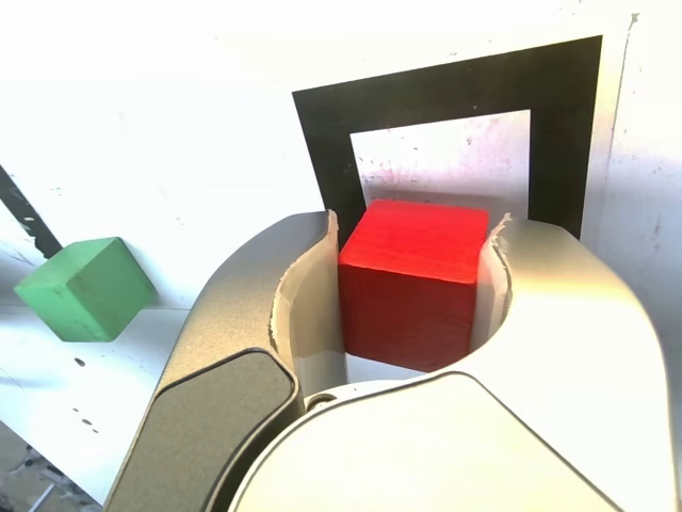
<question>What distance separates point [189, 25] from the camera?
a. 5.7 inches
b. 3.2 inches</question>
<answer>a. 5.7 inches</answer>
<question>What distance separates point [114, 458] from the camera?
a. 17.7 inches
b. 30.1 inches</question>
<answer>a. 17.7 inches</answer>
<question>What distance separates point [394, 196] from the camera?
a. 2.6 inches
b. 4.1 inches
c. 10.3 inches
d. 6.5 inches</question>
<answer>d. 6.5 inches</answer>
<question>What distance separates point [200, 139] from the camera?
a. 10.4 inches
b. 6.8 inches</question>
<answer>b. 6.8 inches</answer>
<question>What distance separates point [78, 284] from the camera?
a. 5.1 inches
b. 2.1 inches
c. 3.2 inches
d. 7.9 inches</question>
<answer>d. 7.9 inches</answer>
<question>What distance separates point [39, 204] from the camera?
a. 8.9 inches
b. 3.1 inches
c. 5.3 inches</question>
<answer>a. 8.9 inches</answer>
